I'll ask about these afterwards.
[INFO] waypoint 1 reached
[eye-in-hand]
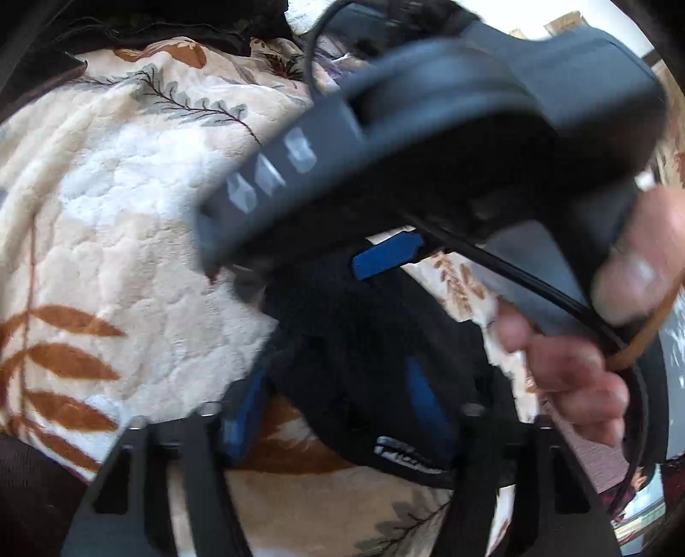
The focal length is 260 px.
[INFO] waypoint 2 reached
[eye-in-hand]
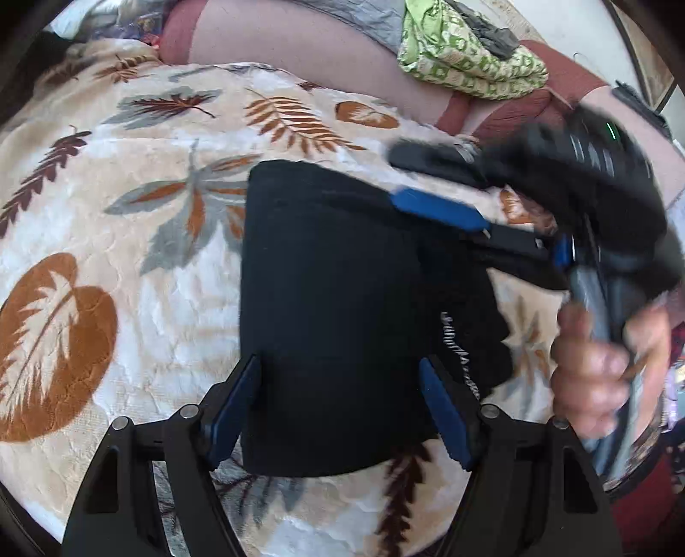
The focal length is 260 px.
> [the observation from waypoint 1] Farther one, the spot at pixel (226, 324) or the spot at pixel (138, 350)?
The spot at pixel (226, 324)
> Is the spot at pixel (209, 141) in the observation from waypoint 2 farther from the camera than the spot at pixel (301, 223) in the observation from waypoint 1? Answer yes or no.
Yes
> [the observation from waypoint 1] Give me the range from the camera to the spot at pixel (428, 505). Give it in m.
0.134m
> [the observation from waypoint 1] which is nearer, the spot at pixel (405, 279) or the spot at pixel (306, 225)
The spot at pixel (306, 225)
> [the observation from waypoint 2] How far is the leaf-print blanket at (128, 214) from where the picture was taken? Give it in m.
0.142m
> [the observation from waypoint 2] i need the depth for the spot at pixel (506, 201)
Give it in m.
0.464m
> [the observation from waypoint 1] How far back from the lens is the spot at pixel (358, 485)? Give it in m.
0.112m
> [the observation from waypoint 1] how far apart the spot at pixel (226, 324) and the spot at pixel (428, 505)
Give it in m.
0.183m
